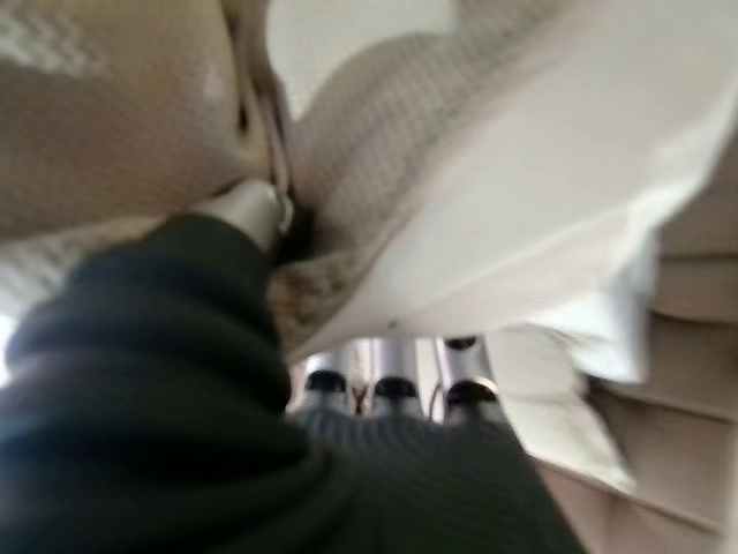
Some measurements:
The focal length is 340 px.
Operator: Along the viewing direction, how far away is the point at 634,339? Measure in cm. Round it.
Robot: Around 64 centimetres
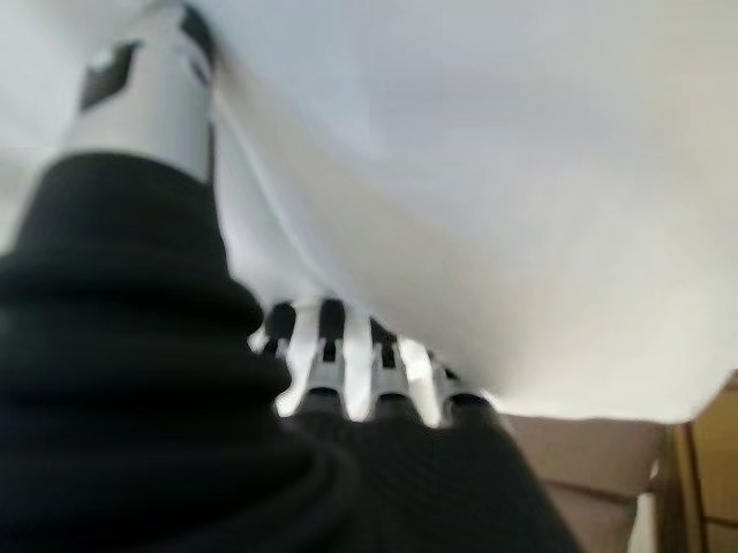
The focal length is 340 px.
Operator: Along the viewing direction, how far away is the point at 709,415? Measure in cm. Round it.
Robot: Around 33 centimetres
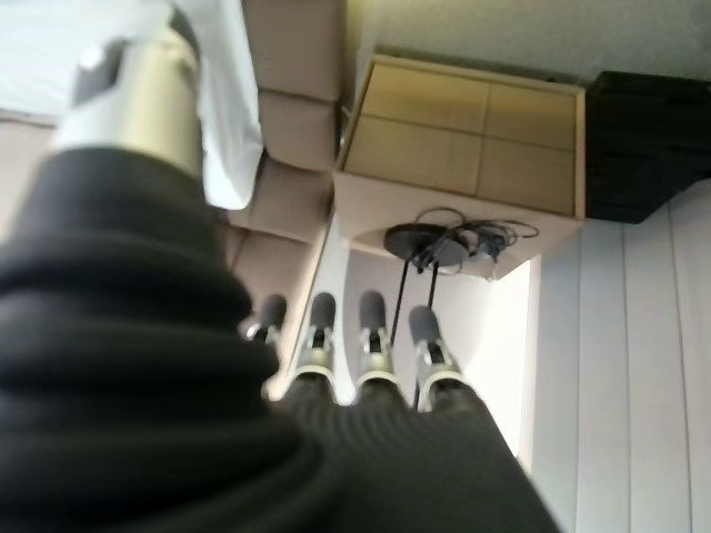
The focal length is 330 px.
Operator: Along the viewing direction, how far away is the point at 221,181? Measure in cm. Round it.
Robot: Around 72 centimetres
